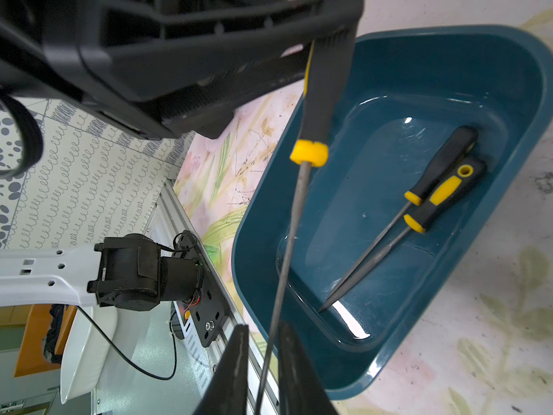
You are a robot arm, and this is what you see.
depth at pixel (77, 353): 59.2 centimeters
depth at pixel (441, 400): 17.2 centimeters
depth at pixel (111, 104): 7.3 centimeters
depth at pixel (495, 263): 16.8 centimeters
